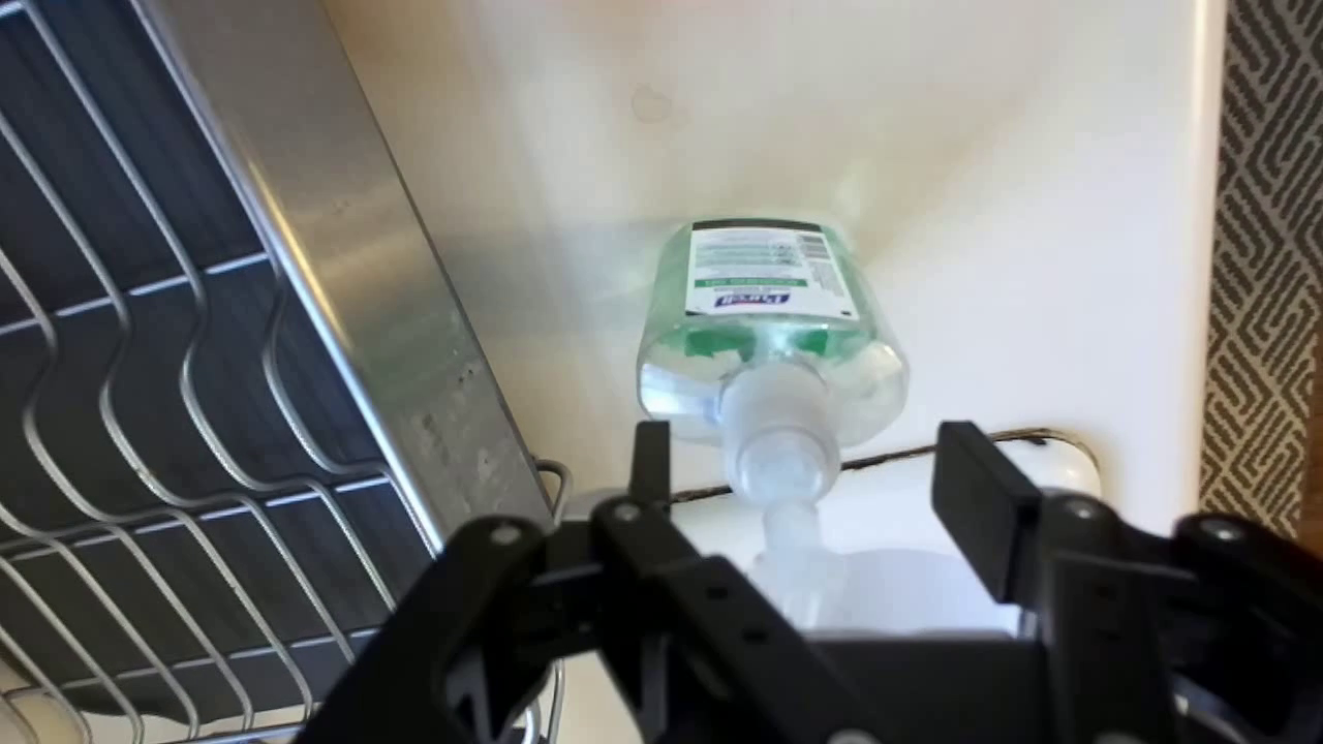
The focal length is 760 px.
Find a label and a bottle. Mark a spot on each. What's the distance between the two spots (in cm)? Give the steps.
Label: pixel (765, 267), depth ≈ 22.5 cm
Bottle: pixel (773, 375), depth ≈ 18.7 cm
Gap in the image plane ≈ 3.2 cm
Depth gap = 22.5 − 18.7 = 3.8 cm
Distance = √(gap in the image plane² + depth gap²) = √(3.2² + 3.8²) = 5.0 cm
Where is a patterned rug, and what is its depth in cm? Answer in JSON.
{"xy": [1269, 168], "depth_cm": 118.0}
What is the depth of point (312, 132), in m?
0.189
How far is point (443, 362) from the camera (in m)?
0.227
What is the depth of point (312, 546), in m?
0.306
